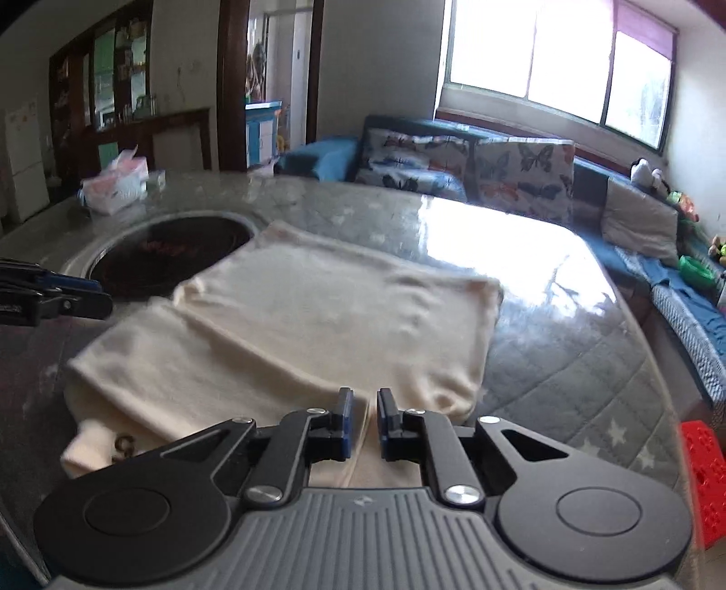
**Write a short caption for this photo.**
A robot gripper faces a partly folded garment on a table in a living room.

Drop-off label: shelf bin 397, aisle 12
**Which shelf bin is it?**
Shelf bin 397

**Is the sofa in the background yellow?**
No, the sofa is blue.

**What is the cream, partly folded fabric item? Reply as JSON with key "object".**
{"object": "garment"}

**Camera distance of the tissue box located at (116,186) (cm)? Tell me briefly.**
The camera sees the tissue box located at (116,186) at a depth of 46.3 centimeters.

